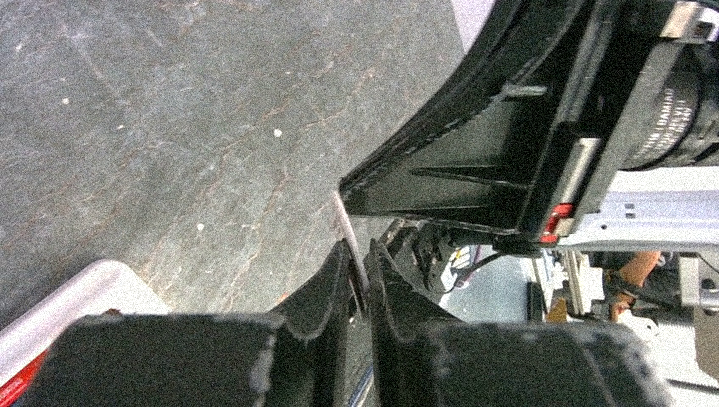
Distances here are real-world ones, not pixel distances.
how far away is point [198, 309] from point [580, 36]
24.3 cm
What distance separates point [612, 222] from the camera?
38.5 cm
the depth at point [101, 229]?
19.2 cm
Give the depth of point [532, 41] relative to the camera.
12.4 cm
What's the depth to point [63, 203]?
18.0 cm
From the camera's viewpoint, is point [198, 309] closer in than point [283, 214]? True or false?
true
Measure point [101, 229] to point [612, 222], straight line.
44.8 cm
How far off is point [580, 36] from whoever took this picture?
11.9 cm
